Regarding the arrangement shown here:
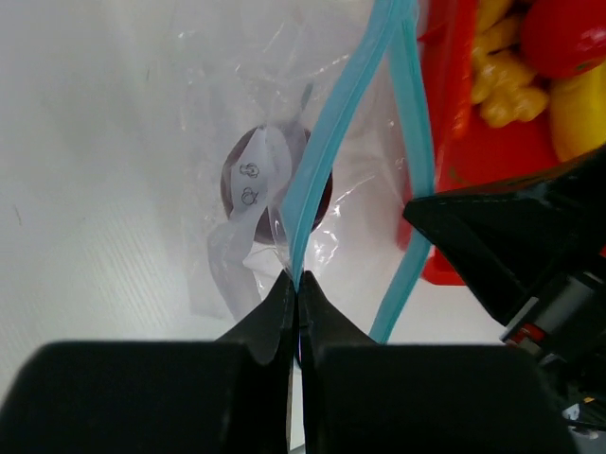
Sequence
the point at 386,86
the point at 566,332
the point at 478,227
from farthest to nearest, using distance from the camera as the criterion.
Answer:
the point at 386,86 → the point at 478,227 → the point at 566,332

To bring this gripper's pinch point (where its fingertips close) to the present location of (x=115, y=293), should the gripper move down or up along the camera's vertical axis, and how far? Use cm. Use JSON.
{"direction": "down", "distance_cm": 3.6}

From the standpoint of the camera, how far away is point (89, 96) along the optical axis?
0.29 m

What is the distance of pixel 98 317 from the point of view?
0.32 m

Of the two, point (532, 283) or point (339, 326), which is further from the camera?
point (532, 283)

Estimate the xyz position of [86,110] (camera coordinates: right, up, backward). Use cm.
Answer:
(-17.6, 9.7, -29.5)

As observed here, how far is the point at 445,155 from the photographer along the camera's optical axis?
299mm

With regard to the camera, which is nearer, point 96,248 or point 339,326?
point 339,326

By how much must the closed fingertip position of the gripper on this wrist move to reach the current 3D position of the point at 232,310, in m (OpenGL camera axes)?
(-0.066, -0.056, -0.196)

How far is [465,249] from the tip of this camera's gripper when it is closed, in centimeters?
9.1

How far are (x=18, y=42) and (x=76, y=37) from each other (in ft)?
0.13

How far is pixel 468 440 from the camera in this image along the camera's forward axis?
0.092ft

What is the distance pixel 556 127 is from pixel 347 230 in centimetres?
24.5

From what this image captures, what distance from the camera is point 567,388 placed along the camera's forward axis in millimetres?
147

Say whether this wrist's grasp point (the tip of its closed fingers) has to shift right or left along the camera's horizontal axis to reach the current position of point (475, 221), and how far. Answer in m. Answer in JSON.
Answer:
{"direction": "right", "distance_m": 0.084}

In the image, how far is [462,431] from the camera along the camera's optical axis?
0.03 metres

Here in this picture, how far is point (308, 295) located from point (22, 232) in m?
0.30

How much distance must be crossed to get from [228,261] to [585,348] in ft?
0.87

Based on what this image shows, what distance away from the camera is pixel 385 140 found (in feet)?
1.20

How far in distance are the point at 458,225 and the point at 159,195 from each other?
24.5cm

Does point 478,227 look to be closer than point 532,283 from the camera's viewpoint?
No

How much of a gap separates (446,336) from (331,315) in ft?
1.23

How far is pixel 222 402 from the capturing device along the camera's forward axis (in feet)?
0.10

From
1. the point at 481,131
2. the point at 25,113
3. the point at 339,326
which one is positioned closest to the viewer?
the point at 339,326

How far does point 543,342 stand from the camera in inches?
5.71

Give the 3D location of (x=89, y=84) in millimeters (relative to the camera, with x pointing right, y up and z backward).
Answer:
(-172, 117, -293)

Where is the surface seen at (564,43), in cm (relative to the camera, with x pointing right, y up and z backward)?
(22.1, 16.0, -31.0)
